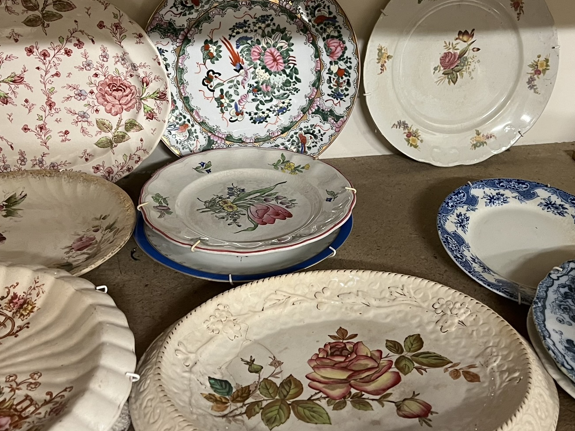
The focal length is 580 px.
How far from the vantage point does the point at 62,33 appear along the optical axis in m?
0.94

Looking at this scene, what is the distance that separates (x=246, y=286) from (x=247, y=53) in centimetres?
46

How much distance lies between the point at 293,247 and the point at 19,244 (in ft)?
1.26

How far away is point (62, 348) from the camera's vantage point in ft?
1.97

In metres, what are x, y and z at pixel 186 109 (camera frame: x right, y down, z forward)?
(-0.17, -0.18, 1.01)

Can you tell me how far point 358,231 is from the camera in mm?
948

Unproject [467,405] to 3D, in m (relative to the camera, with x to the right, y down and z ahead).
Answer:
(0.19, 0.20, 0.60)

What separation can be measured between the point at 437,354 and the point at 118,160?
0.61 meters

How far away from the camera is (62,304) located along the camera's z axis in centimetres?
64

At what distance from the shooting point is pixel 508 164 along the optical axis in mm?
1150

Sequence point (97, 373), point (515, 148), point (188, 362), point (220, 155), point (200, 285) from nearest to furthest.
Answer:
point (97, 373) < point (188, 362) < point (200, 285) < point (220, 155) < point (515, 148)

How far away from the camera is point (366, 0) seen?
1018mm

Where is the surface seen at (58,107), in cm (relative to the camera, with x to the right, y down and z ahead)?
(-37, -18, 97)

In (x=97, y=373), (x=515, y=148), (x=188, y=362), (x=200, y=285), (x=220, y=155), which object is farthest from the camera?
(x=515, y=148)

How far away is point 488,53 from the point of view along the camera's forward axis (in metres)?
1.07

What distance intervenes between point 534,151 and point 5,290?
1026mm

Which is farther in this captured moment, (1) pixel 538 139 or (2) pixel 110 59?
(1) pixel 538 139

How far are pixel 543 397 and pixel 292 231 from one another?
393 millimetres

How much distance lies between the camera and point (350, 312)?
73cm

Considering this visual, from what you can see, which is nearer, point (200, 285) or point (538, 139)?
point (200, 285)

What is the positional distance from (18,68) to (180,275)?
432 mm

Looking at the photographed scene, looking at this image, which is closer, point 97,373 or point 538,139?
point 97,373

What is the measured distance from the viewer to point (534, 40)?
1.06m
